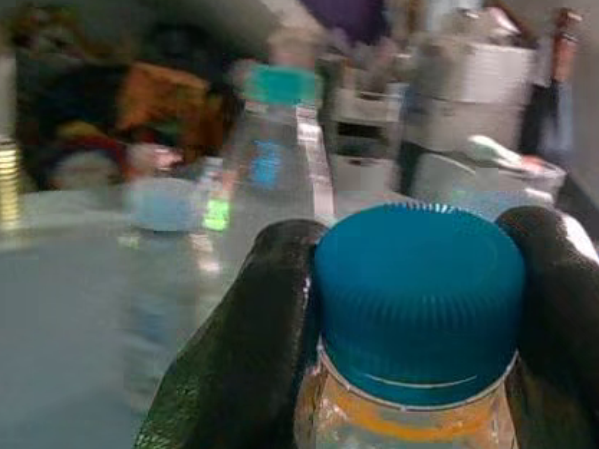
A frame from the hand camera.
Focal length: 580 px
estimated depth of the blue cap at (420, 301) ... 7.3 centimetres
the surface at (502, 357) camera range ... 7.7 centimetres
